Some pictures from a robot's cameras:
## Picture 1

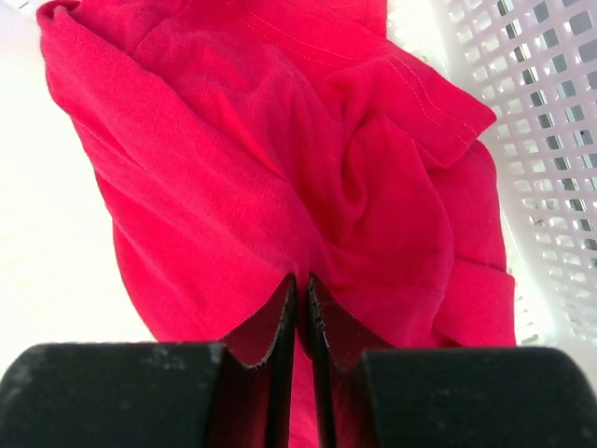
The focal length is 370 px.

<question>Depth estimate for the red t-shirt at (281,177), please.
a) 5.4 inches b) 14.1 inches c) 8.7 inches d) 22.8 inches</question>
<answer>a)</answer>
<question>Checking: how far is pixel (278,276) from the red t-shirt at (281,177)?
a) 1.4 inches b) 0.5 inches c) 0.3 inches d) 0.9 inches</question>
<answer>a)</answer>
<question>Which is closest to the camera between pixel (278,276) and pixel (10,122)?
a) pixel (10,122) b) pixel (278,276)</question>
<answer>b)</answer>
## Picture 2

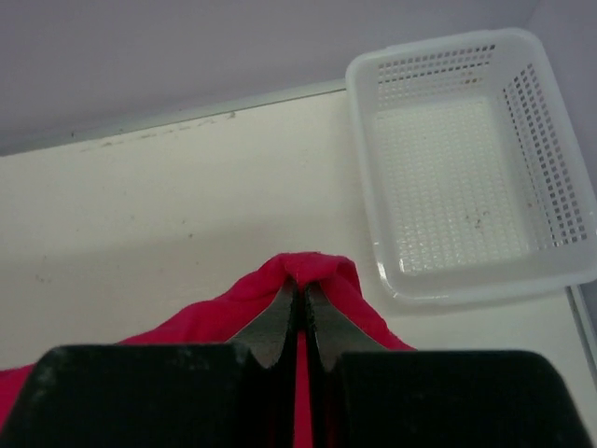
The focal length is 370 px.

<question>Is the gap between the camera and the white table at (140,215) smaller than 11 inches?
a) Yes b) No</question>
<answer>b)</answer>
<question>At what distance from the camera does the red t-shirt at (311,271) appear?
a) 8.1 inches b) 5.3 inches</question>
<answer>b)</answer>
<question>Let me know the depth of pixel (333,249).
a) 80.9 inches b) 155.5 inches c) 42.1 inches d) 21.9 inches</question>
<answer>d)</answer>
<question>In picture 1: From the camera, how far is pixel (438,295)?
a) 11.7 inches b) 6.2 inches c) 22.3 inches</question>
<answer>b)</answer>
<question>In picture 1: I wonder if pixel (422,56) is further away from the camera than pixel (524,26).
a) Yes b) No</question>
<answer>a)</answer>
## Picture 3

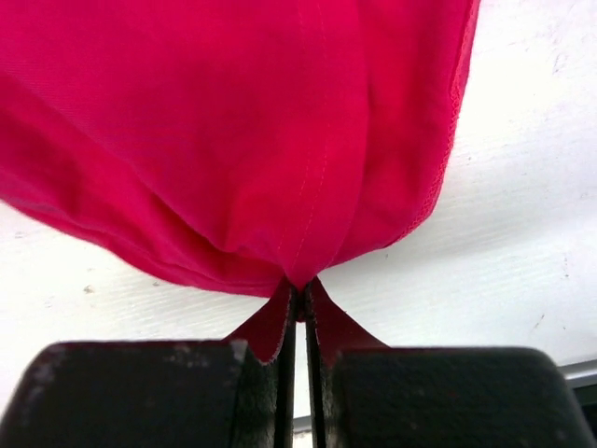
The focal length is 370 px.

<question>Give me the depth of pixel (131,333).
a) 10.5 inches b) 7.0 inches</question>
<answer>b)</answer>
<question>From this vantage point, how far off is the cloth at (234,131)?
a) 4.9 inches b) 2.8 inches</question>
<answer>a)</answer>
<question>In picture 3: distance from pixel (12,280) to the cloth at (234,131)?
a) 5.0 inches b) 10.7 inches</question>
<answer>a)</answer>
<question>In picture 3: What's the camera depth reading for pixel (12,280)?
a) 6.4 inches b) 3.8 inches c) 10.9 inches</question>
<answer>a)</answer>
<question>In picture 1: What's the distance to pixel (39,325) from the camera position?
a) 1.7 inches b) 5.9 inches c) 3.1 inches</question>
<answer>b)</answer>
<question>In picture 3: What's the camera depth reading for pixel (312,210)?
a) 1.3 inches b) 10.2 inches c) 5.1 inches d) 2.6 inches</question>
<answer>c)</answer>
